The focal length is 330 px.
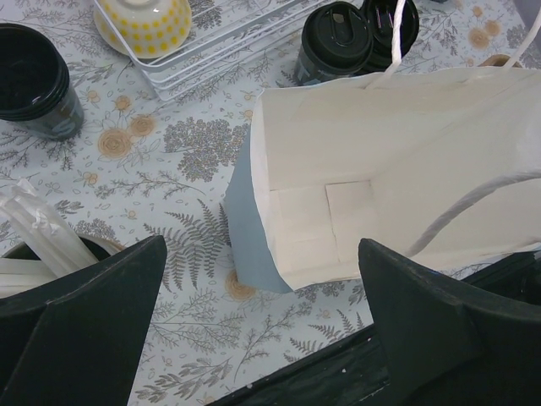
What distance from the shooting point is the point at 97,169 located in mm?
406

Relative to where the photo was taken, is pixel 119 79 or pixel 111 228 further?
pixel 119 79

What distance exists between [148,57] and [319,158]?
0.876ft

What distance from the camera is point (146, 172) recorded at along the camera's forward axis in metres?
0.416

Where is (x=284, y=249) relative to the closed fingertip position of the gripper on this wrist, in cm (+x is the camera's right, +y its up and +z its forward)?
(2.8, -3.9, 28.5)

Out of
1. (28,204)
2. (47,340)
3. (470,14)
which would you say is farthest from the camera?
(470,14)

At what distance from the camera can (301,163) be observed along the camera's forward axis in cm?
33.8

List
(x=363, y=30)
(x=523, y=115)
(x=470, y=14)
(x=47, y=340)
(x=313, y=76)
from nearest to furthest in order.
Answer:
(x=47, y=340)
(x=523, y=115)
(x=363, y=30)
(x=313, y=76)
(x=470, y=14)

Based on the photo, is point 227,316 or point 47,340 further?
point 227,316

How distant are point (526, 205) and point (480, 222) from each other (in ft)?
0.132

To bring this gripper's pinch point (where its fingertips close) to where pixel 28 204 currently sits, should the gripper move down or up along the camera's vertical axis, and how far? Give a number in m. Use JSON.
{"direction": "up", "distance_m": 0.019}

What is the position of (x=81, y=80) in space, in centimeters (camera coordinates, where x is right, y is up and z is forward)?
(-23.4, 16.1, 42.1)

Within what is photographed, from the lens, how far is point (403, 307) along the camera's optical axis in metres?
0.103

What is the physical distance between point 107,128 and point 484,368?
1.462 ft

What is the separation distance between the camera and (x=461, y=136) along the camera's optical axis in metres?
0.288

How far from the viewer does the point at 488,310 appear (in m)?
0.069

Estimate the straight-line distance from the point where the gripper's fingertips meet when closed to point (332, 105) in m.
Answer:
0.115

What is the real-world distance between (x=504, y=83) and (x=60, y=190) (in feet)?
1.467

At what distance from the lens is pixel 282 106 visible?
20.4 cm

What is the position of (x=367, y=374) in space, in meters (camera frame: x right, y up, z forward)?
(0.133, -0.217, 0.424)

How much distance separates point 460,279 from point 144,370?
0.441 m

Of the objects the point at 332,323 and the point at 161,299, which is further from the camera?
the point at 332,323

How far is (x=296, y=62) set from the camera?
0.449 meters

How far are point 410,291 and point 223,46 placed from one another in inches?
18.13

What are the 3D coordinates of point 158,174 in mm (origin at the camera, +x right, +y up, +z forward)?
(-133, 40, 419)

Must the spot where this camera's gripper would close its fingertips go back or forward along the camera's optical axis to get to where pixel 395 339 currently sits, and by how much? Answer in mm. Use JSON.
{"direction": "back", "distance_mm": 41}

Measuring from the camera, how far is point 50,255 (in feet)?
0.766
